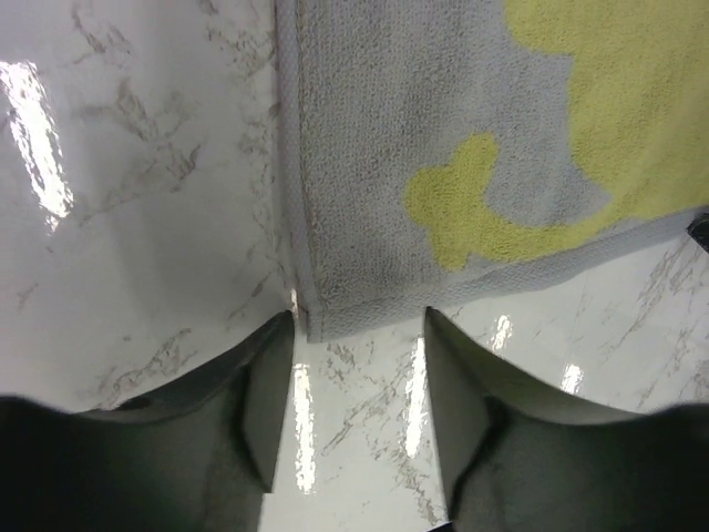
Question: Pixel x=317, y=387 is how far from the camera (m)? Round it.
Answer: 0.17 m

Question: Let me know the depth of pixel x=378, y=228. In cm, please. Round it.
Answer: 15 cm

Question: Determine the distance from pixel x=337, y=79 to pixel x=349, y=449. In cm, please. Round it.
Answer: 15 cm

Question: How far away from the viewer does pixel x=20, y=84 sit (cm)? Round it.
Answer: 10 cm

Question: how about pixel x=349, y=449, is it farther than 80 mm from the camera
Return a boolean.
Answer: true

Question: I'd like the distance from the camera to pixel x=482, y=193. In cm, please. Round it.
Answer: 16 cm

